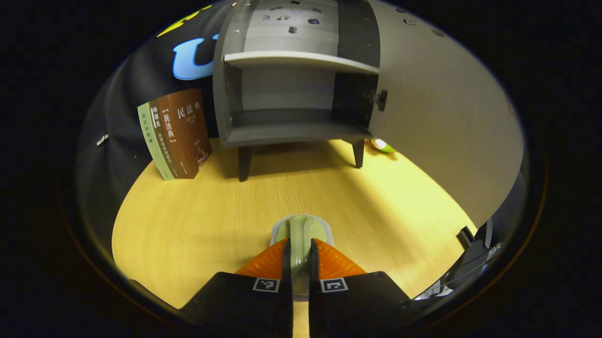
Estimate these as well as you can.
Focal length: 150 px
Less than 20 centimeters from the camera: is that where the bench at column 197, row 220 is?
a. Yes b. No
b. No

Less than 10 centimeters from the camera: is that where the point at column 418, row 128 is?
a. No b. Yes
a. No

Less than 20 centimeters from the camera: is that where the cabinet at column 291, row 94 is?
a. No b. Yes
a. No

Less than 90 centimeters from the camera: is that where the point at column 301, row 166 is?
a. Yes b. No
a. Yes

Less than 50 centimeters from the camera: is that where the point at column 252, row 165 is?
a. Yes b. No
a. Yes

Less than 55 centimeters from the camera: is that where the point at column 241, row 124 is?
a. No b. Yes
b. Yes

